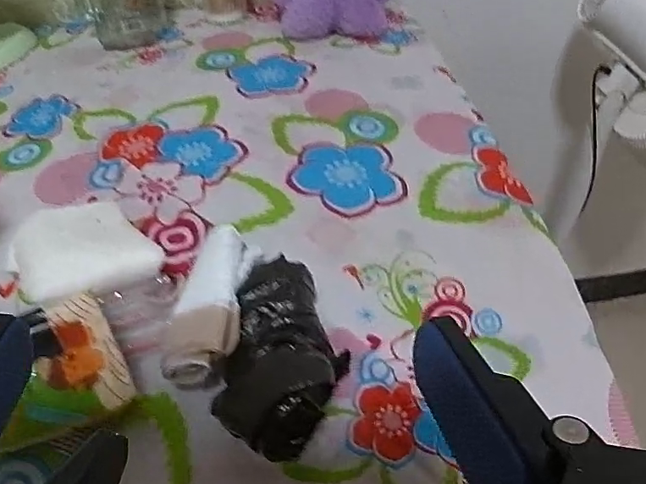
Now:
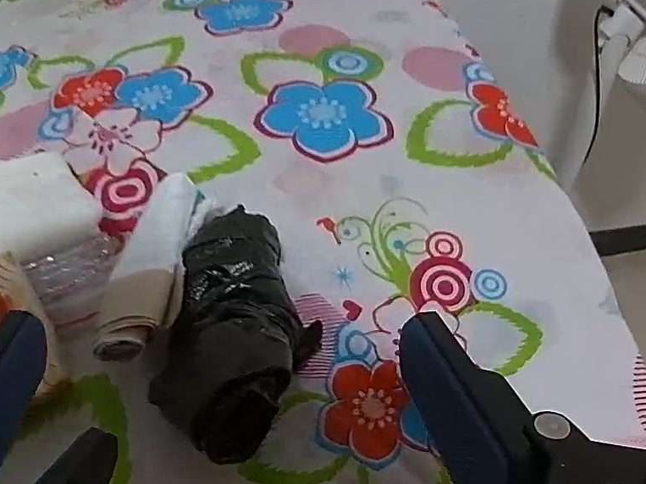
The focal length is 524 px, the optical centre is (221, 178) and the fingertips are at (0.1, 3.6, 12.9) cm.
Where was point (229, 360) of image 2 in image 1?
[281, 378]
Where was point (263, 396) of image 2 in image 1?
[312, 404]
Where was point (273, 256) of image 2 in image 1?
[310, 297]
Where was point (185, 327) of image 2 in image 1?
[241, 354]
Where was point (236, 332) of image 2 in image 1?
[288, 356]
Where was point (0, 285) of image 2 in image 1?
[81, 316]
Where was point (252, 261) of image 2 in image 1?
[295, 301]
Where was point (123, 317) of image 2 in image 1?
[189, 344]
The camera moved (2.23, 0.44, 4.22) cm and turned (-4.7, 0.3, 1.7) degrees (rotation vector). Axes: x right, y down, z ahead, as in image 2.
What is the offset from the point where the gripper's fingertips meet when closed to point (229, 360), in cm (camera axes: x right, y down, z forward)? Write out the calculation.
Same point in image 1: (281, 378)
Lens distortion: too large to triangulate
Depth by eye ≈ 14.1 cm
Right of the camera ≈ 0.2 cm
Down from the camera ≈ 5.1 cm
From the fingertips = (right, down, depth) - fingertips = (0.2, 5.1, 14.1) - (0.1, 3.6, 12.9) = (0.1, 1.5, 1.2) cm
Would closing now pinch that exact spot? maybe
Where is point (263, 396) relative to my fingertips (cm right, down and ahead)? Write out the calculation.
Same point in image 1: (312, 404)
Lens distortion: too large to triangulate
Depth by eye ≈ 13.5 cm
Right of the camera ≈ 1.2 cm
Down from the camera ≈ 6.0 cm
From the fingertips = (right, down, depth) - fingertips = (1.2, 6.0, 13.5) - (0.1, 3.6, 12.9) = (1.1, 2.4, 0.6) cm
Would closing now pinch that exact spot? no
